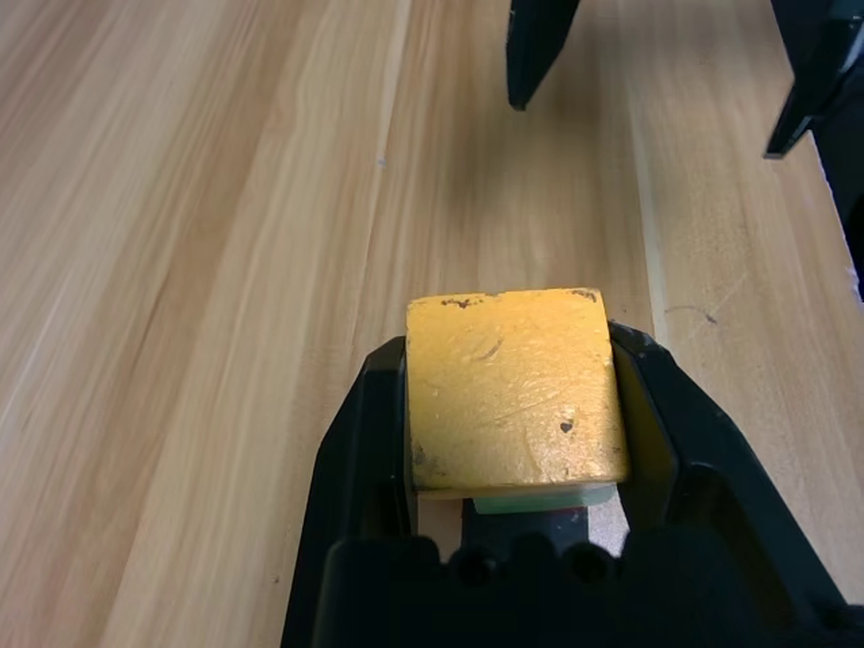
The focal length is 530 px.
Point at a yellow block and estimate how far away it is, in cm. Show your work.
Pixel: (515, 415)
Endpoints: (509, 293), (521, 493)
Apparent span = sqrt((521 - 509)^2 + (493 - 293)^2) = 200 px
Physical span: about 4.2 cm
Distance = focal length * physical span / apparent span = 530 * 4.2 / 200 = 11.1 cm
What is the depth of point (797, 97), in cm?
13.0
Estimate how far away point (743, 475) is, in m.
0.08
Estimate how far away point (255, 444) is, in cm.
23.1
